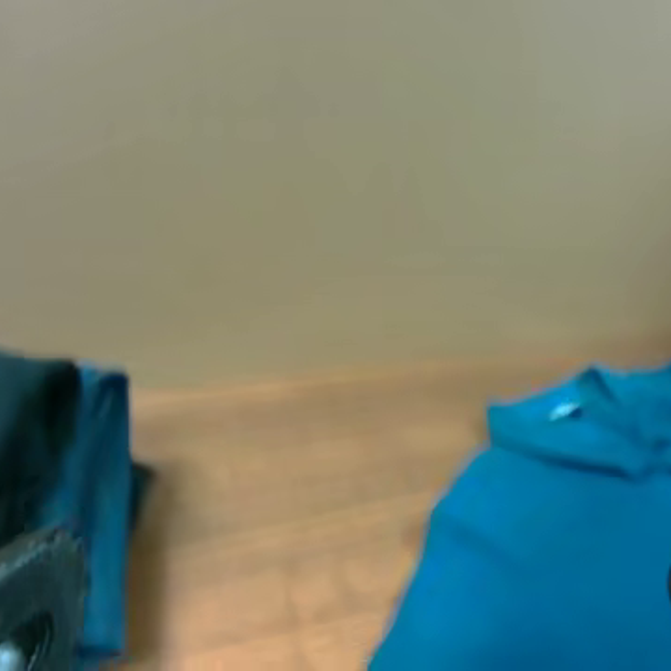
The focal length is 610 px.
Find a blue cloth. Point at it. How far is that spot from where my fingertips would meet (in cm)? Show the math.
Where the fingertips would meet: at (376, 550), depth ≈ 9.5 cm
Blue cloth: at (90, 504), depth ≈ 35.1 cm
Ahead = object depth − fingertip depth = 35.1 − 9.5 = 25.6 cm
Right of the fingertips ≈ -17.0 cm
Down from the fingertips ≈ 6.4 cm
Distance = √(ahead² + right² + down²) = √(25.6² + (-17.0)² + 6.4²) = 31.4 cm
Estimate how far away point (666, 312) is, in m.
0.78
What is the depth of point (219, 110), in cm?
52.1
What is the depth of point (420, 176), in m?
0.60
